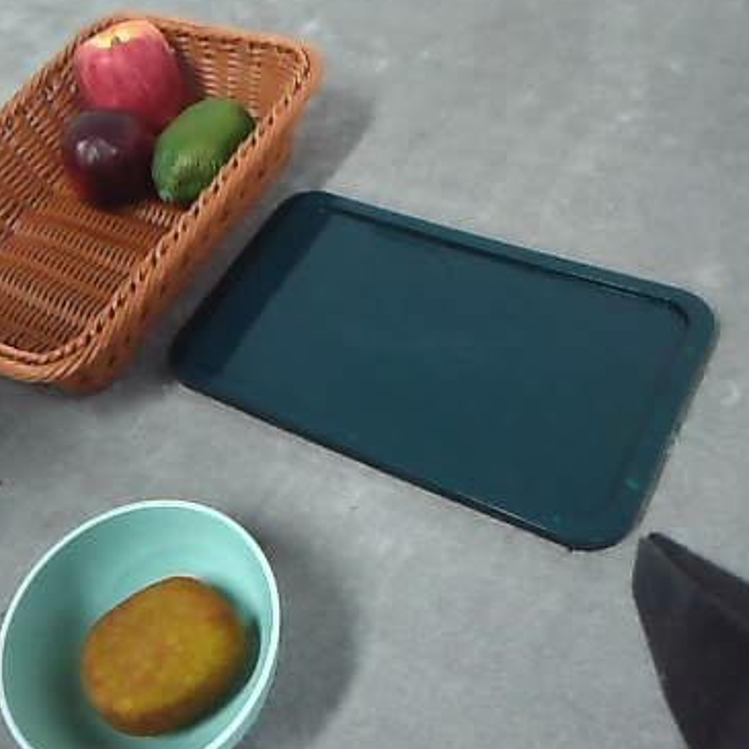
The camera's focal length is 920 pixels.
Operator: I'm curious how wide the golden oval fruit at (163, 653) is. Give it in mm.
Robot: Roughly 70 millimetres
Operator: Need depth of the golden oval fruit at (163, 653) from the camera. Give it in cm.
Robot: Roughly 39.1 centimetres
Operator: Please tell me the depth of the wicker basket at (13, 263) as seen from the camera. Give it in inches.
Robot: Roughly 23.7 inches
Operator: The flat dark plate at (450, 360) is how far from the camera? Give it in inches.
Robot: Roughly 19.7 inches
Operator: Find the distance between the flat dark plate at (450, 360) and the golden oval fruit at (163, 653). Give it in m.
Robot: Roughly 0.215 metres
